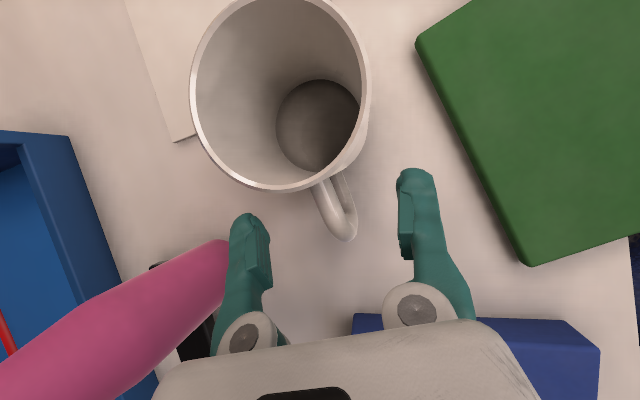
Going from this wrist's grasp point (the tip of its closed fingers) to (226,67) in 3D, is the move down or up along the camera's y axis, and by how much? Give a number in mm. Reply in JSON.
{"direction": "up", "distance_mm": 68}

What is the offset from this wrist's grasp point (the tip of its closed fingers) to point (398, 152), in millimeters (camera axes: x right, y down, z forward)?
(54, -39, 44)

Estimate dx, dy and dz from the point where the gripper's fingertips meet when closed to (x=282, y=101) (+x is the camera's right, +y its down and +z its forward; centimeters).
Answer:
(-3.3, -7.9, 4.9)

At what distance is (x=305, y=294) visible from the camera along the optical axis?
20.2 centimetres

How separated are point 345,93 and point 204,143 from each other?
0.106 meters

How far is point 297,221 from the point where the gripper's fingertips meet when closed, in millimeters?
74

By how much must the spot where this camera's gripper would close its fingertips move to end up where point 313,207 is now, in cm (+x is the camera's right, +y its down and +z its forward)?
(-0.9, 0.2, 6.4)

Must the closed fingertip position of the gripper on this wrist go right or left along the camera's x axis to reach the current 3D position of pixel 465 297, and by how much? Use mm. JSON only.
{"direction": "right", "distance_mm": 34}

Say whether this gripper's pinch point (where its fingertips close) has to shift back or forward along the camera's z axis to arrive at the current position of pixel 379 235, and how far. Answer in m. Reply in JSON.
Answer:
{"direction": "forward", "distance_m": 0.056}

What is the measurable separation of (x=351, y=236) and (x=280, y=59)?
0.107 meters

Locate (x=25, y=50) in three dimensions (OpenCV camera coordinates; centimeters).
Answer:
(-29.1, -14.8, 22.4)

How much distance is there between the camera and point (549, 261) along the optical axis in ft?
0.482

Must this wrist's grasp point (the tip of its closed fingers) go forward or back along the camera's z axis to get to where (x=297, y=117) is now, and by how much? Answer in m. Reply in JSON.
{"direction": "forward", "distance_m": 0.049}

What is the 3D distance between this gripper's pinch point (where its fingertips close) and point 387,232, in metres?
0.076

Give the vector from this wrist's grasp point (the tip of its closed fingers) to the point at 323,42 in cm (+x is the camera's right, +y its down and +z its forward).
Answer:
(-0.2, -8.0, -1.4)

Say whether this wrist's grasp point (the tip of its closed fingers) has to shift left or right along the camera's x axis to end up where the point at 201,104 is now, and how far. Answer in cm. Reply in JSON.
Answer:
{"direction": "left", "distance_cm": 5.7}

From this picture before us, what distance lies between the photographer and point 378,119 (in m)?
0.166

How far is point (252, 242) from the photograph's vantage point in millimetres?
106

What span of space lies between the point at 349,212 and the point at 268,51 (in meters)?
0.100

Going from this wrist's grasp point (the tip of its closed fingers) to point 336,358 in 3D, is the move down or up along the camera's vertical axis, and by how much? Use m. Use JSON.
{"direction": "down", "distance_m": 0.026}
